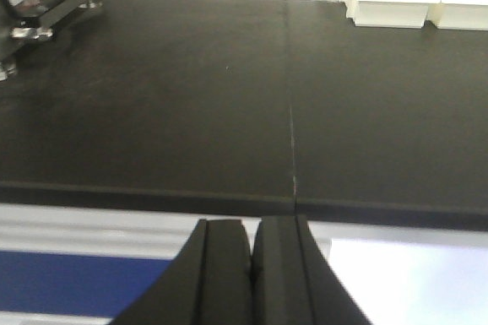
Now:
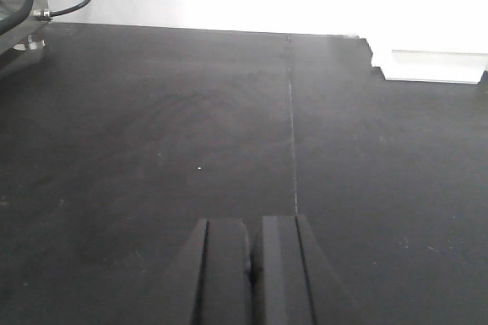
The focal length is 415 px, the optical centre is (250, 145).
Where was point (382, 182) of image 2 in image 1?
[343, 74]
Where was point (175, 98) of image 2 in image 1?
[204, 35]
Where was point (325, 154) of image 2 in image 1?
[308, 62]
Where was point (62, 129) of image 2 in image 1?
[132, 49]
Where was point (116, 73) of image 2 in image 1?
[159, 22]
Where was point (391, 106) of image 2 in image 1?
[356, 39]
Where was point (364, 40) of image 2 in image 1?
[342, 2]
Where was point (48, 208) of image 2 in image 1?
[136, 82]
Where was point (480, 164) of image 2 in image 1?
[409, 66]
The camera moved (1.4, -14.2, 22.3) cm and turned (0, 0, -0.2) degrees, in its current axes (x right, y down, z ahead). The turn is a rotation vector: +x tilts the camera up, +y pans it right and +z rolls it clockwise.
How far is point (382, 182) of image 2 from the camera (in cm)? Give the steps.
In image 1: (343, 74)
Lens distortion: small
Corrected for the turn = (343, 74) rotated by (0, 0, 0.2) degrees = (343, 74)
Parallax in y = 74 - 182 = -108 px
Pixels from centre = 74 - 145 = -71 px
Depth = (focal length × move down - pixels from centre × move ahead) / parallax = (415 × (-14.2) - (-71) × 22.3) / (-108) = (-5893 - (-1583.3)) / (-108) = -4309.7 / (-108) = 39.9 cm
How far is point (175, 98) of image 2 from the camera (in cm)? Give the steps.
In image 1: (204, 35)
Lens distortion: small
Corrected for the turn = (204, 35) rotated by (0, 0, 0.2) degrees = (204, 35)
Parallax in y = 35 - 98 = -63 px
Pixels from centre = 35 - 145 = -110 px
Depth = (focal length × move down - pixels from centre × move ahead) / parallax = (415 × (-14.2) - (-110) × 22.3) / (-63) = (-5893 - (-2453)) / (-63) = -3440 / (-63) = 54.6 cm
